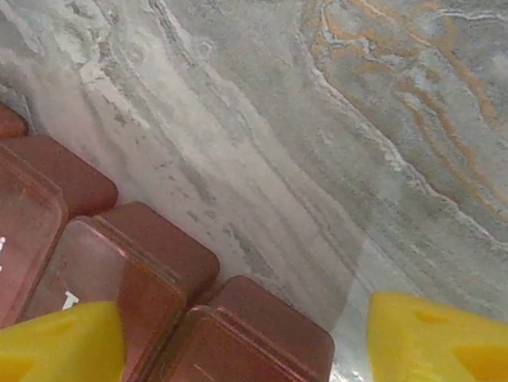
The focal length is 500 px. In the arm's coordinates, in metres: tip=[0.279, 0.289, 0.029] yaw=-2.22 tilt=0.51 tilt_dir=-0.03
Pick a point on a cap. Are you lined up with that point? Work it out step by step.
Cap: pixel (10, 194)
Where the gripper would land: (244, 319)
Offset right in the image ≈ -0.045 m
Offset up in the image ≈ 0.023 m
Image right, in the arm's axes = (cos(yaw), sin(yaw)) = (cos(-2.22), sin(-2.22)) = (-0.605, -0.797)
Image up, in the arm's axes = (-sin(yaw), cos(yaw)) = (0.797, -0.605)
Move = offset right * image right + offset up * image up = -0.045 * (-0.605, -0.797) + 0.023 * (0.797, -0.605) = (0.046, 0.022) m
New position = tip + move = (0.279, 0.289) + (0.046, 0.022) = (0.325, 0.311) m
Length of the move = sqrt(0.046^2 + 0.022^2) = 0.051 m
Lined up (within 0.02 m)? 0.051 >= 0.02, so no
